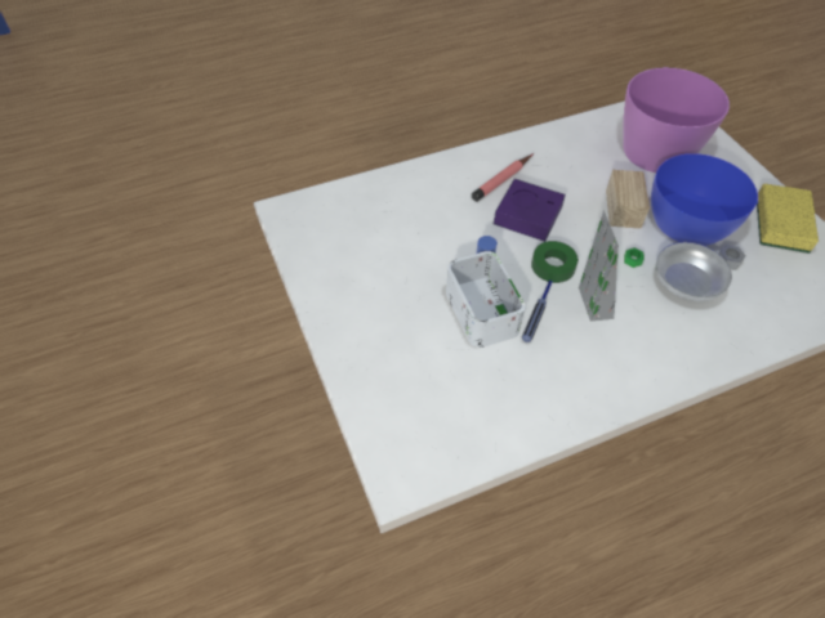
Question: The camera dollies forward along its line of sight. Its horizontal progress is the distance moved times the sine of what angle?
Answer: Around 37 deg

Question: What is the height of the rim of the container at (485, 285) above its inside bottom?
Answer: Around 5.2 centimetres

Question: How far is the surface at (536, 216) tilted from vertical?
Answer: Around 89 deg

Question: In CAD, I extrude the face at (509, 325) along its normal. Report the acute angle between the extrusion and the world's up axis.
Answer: Around 90 deg

